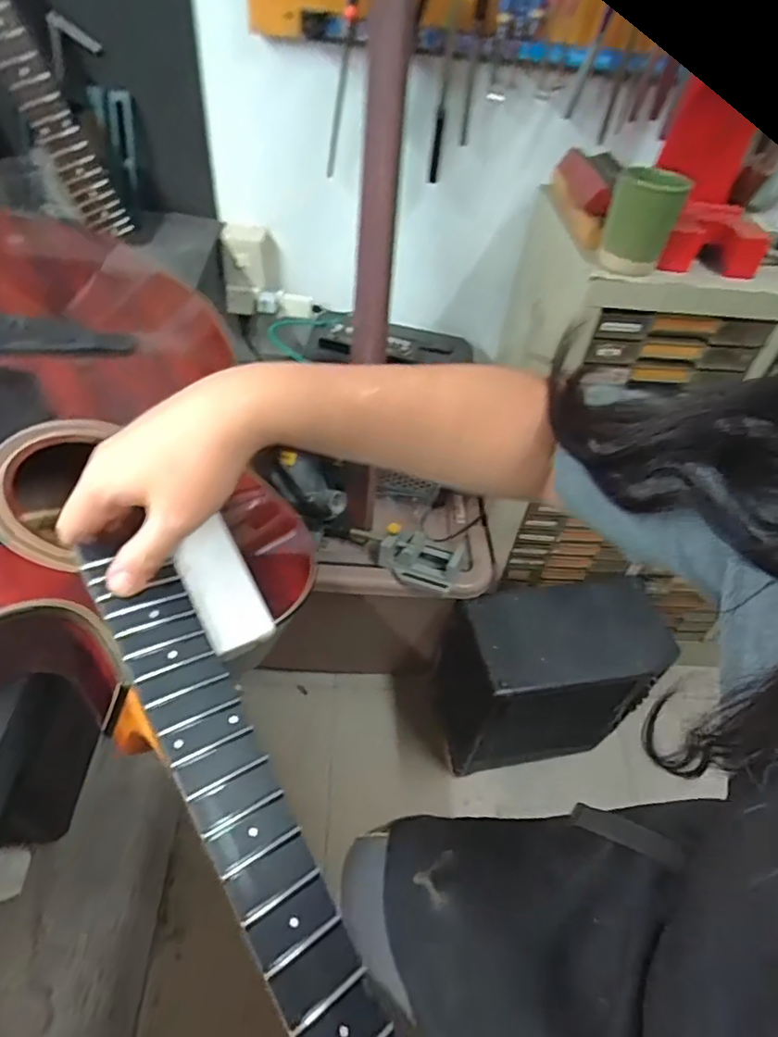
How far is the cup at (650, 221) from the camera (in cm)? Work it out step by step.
Endpoints: (655, 167), (625, 275)
Physical size ≈ 12.8 cm
Size in pixels = sqrt((655 - 625)^2 + (275 - 167)^2) = 112 px
Focal length ≈ 590 px
Depth = focal length * physical size / size in pixels = 590 * 12.8 / 112 = 67.4 cm
